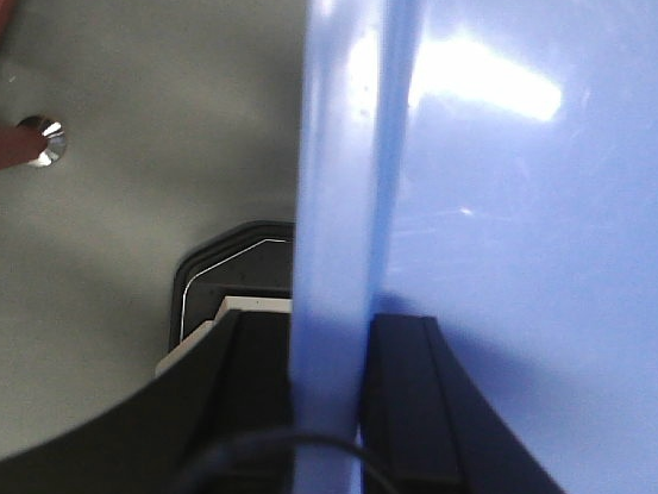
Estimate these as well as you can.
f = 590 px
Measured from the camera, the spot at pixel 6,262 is 38.0 inches away.
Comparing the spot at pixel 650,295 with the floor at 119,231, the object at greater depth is the floor at 119,231.
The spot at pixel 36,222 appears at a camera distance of 37.2 inches.
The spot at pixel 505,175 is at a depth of 4.9 inches.
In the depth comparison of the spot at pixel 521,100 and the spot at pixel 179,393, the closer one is the spot at pixel 179,393.
